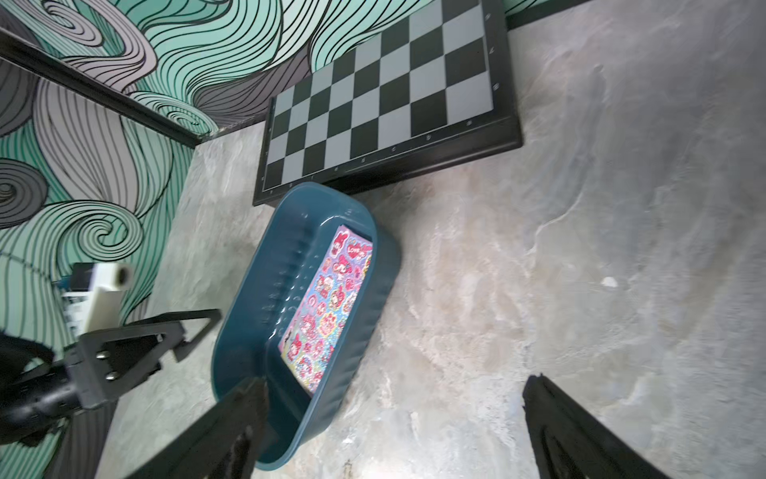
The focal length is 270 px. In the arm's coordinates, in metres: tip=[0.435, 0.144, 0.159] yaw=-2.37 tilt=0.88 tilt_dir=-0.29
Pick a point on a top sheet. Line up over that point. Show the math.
Top sheet: at (327, 307)
Spot straight below the gripper: (486, 349)
Offset right in the image ≈ -0.178 m
Offset up in the image ≈ 0.034 m
Image right, in the arm's axes = (cos(yaw), sin(yaw)) = (cos(-2.37), sin(-2.37)) = (-0.717, -0.697)
Image up, in the arm's axes = (-sin(yaw), cos(yaw)) = (0.697, -0.717)
Move = offset right × image right + offset up × image up = -0.178 × (-0.717, -0.697) + 0.034 × (0.697, -0.717) = (0.151, 0.100) m
Target = tip + move = (0.435, 0.144) + (0.151, 0.100) = (0.586, 0.244) m
Length of the move = √(0.151² + 0.100²) = 0.181 m
Already lined up (within 0.02 m)? 0.181 ≥ 0.02, so no
